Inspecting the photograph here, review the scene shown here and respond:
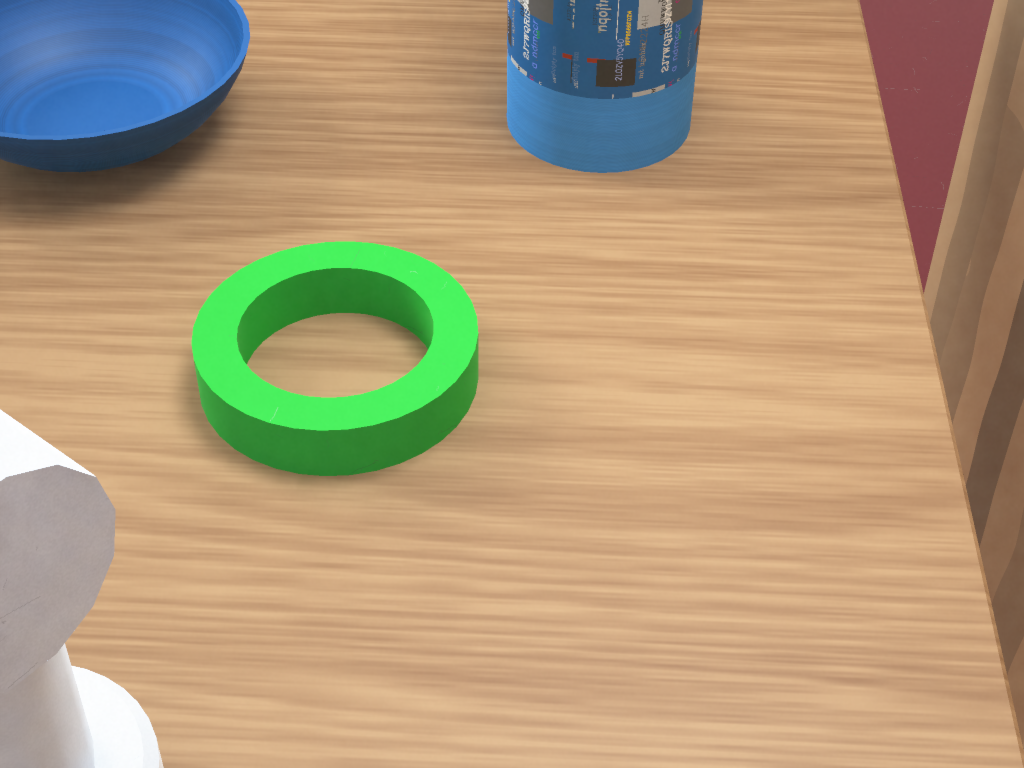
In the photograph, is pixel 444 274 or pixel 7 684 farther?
pixel 444 274

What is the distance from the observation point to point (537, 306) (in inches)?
26.60

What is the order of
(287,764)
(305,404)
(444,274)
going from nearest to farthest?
(287,764) < (305,404) < (444,274)

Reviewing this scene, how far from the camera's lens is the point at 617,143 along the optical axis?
0.734 meters

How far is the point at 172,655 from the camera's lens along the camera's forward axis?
54.3cm

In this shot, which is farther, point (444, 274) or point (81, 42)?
point (81, 42)

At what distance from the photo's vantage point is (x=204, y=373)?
1.996 ft

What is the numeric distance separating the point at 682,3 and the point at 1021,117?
31.2cm

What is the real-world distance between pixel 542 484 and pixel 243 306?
14.0 cm

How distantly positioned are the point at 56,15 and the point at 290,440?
319mm

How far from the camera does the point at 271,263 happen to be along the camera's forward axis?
2.154 ft

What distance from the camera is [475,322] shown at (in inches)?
24.85

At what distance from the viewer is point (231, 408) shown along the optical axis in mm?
597

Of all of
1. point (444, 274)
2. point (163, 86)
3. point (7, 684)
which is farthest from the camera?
point (163, 86)

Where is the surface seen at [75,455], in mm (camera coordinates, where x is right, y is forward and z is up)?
(-164, 610, -27)

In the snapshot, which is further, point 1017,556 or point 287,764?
point 1017,556

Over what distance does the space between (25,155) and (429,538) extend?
0.862ft

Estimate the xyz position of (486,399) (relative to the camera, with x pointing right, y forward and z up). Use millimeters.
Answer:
(-10, 634, -6)

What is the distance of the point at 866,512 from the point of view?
1.945ft

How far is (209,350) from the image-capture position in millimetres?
618

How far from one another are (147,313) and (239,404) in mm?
96

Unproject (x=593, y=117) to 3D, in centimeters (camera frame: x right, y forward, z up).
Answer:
(3.6, 72.4, 11.9)

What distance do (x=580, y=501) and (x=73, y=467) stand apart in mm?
252
